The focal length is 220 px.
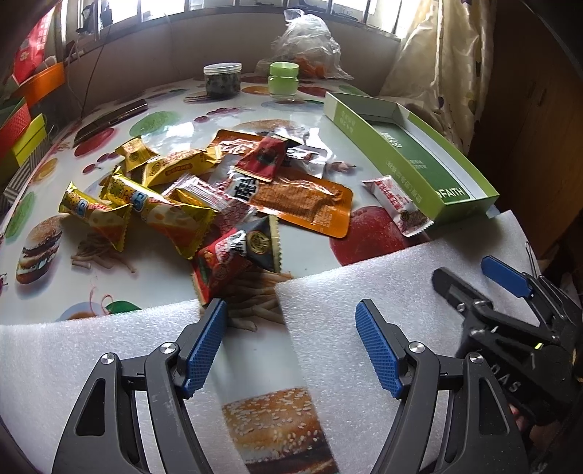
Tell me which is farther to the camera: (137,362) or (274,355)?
(274,355)

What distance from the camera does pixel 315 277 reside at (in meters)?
0.135

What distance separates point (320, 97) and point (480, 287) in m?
0.405

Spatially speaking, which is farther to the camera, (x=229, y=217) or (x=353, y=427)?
(x=229, y=217)

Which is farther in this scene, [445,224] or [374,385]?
[445,224]

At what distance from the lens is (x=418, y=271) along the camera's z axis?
14.5 cm

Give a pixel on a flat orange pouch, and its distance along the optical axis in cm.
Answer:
(309,204), 17.1 cm

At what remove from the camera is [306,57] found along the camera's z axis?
406 mm

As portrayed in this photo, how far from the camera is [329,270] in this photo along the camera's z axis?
14.6cm

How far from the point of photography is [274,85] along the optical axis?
1.033 ft

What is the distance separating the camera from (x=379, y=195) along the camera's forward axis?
0.610ft

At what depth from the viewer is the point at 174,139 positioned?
0.744 ft

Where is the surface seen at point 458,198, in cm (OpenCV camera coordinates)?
(20.8, -5.8, 21.4)

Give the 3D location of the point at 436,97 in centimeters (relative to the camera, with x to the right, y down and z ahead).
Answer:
(46.7, -47.0, 48.2)

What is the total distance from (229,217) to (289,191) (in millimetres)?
53

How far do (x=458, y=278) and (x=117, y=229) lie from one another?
240mm

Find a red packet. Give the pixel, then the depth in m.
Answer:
[218,266], 0.121 m

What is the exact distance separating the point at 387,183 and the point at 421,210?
0.039 meters

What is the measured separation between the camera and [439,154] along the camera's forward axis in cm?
26.3

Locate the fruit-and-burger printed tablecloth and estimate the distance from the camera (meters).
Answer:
(153,291), 0.123 meters
